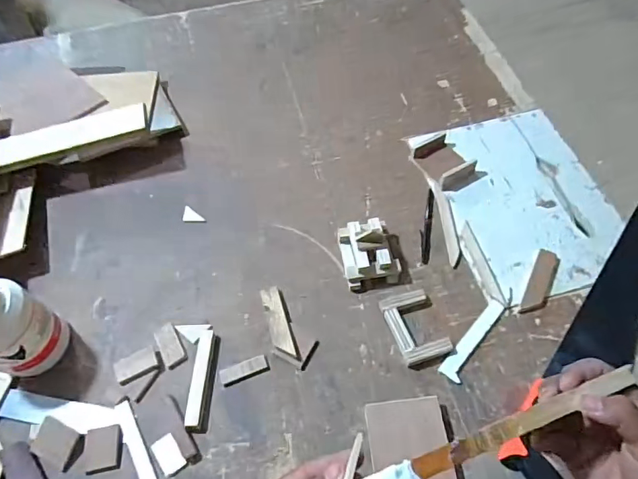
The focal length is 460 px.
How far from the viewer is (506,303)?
67.9 cm

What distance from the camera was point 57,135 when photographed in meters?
0.830

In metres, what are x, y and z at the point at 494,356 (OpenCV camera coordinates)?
(0.247, 0.165, 0.647)

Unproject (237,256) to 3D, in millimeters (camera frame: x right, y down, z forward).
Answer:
(-132, 28, 745)

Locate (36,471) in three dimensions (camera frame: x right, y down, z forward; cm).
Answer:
(-35.9, 29.5, 58.6)

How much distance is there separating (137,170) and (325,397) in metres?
0.548

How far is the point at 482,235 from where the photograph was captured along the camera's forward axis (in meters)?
0.746

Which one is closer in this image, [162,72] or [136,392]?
[136,392]

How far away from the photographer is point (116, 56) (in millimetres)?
1023

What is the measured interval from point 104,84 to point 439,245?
71.1cm

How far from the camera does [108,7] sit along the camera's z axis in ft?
5.762

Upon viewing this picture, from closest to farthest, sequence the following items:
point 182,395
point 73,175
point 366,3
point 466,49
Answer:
point 182,395 → point 73,175 → point 466,49 → point 366,3

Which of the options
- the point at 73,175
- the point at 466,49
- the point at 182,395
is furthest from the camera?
the point at 466,49

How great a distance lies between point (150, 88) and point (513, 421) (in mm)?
866

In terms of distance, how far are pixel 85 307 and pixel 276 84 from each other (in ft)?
1.862

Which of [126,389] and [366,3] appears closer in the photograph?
[126,389]

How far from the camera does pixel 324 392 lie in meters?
0.632

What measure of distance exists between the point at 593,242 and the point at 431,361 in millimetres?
339

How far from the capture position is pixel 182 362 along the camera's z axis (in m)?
0.659

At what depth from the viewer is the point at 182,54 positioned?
1040 millimetres

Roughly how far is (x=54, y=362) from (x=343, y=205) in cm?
50.1

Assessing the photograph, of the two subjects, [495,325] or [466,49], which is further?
[466,49]

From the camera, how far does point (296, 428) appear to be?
1.999 ft
